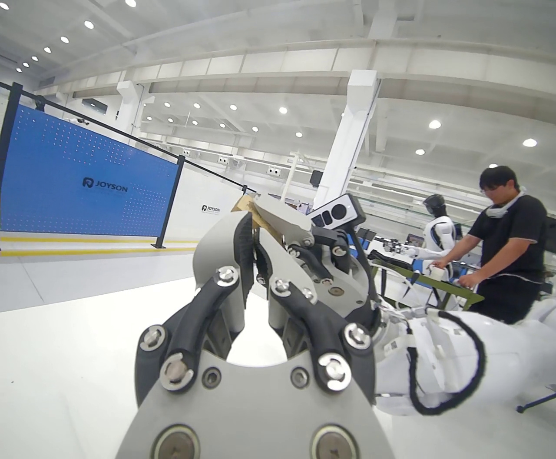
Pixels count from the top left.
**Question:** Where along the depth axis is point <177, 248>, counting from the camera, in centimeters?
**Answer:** 271 cm or so.

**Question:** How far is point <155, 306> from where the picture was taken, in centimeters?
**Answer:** That's 47 cm.

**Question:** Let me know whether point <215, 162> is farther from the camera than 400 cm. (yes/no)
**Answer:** yes

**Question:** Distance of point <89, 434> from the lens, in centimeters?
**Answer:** Depth: 20 cm.

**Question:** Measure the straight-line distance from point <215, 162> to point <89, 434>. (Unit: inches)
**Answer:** I get 298 in.

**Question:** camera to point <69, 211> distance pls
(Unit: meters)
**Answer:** Estimated at 1.70 m.

